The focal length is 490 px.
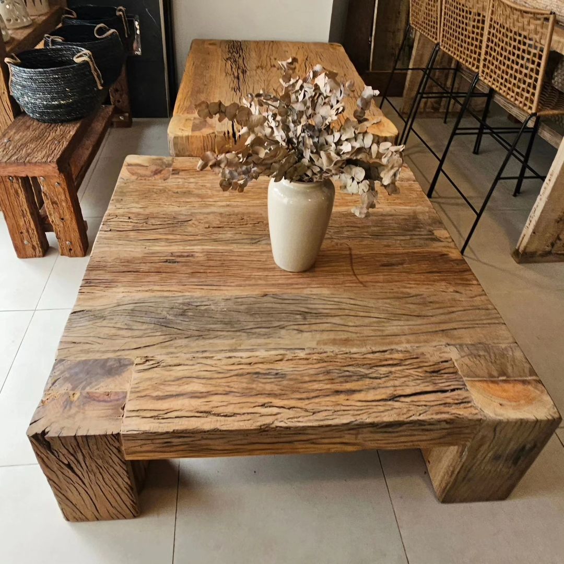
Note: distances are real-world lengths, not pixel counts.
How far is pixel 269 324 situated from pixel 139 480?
52cm

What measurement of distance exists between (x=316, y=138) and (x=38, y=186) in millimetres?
1508

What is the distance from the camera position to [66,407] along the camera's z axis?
0.96 meters

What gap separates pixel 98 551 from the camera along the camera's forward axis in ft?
3.77

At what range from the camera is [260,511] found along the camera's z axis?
1238 mm

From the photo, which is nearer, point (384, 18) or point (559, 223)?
point (559, 223)

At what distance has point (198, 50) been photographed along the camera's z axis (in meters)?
2.56

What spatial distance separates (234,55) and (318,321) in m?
1.90

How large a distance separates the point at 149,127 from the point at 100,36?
0.66 m

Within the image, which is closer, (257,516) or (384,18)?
(257,516)

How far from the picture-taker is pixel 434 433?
101 cm

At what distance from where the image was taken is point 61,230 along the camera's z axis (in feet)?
6.30

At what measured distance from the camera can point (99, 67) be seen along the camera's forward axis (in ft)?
7.06

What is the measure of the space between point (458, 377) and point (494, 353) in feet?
0.40

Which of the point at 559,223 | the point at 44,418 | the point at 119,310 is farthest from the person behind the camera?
the point at 559,223

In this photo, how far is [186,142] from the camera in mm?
1783

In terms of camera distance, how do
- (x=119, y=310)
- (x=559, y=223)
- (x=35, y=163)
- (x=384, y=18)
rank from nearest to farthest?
(x=119, y=310)
(x=35, y=163)
(x=559, y=223)
(x=384, y=18)

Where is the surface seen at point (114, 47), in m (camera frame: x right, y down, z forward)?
(-0.75, -1.05, 2.21)

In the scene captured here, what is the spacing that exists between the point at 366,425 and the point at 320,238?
0.46 m

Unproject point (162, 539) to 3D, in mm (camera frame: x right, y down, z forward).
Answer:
(-284, 609, 1173)

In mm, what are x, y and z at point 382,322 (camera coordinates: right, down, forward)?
(234, 95, 1156)

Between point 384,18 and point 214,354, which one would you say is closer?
point 214,354

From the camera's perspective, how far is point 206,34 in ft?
9.18
